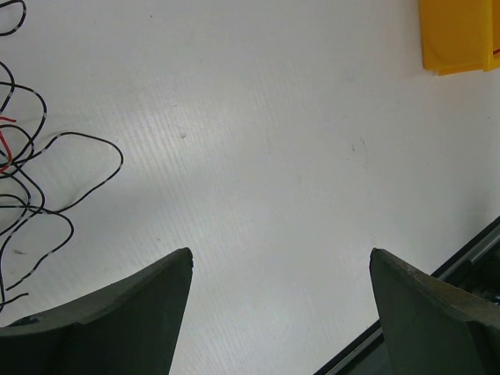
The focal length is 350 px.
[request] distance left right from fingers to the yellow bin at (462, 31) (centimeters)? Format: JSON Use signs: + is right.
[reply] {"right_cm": 18.6}
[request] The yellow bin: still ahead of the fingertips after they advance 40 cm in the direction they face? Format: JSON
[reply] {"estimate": false}
